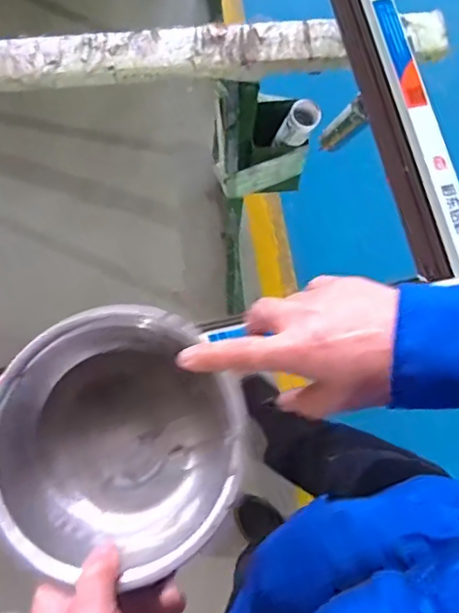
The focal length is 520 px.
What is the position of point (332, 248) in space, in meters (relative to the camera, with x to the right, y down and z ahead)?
(0.286, -0.164, 1.448)

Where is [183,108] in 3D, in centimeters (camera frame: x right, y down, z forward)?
(-12.3, -52.6, 134.2)

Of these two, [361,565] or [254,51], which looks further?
[254,51]

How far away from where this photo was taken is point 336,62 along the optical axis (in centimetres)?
70.2

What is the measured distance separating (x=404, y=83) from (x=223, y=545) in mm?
1079

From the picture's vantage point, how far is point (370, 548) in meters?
0.454

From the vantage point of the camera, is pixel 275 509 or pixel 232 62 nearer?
pixel 232 62

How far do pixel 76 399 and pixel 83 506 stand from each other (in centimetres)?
8.8

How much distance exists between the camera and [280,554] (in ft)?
1.657

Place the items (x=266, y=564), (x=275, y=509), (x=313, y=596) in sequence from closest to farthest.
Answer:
1. (x=313, y=596)
2. (x=266, y=564)
3. (x=275, y=509)

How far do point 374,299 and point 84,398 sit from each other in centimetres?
26.1

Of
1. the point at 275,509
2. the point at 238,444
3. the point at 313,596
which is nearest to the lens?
the point at 238,444

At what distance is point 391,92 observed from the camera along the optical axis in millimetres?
638

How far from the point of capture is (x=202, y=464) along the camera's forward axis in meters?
0.443

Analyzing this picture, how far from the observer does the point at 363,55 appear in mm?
674

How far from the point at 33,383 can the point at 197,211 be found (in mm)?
1092

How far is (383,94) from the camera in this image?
66.3cm

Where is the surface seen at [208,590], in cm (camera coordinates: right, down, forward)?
(-4.9, 63.6, 119.7)

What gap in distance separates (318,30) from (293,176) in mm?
323

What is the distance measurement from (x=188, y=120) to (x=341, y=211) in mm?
479

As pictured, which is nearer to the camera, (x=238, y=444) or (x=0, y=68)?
(x=238, y=444)

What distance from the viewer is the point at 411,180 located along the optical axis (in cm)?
64.3

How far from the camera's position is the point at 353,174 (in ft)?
4.421
